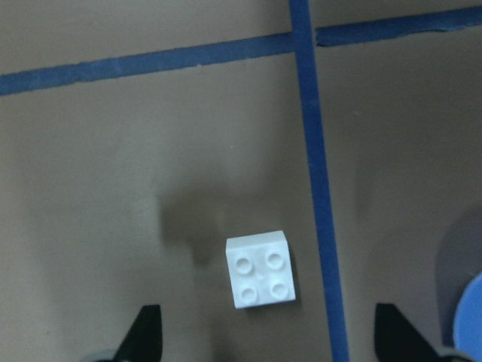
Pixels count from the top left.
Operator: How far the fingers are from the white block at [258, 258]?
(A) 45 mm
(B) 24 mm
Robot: B
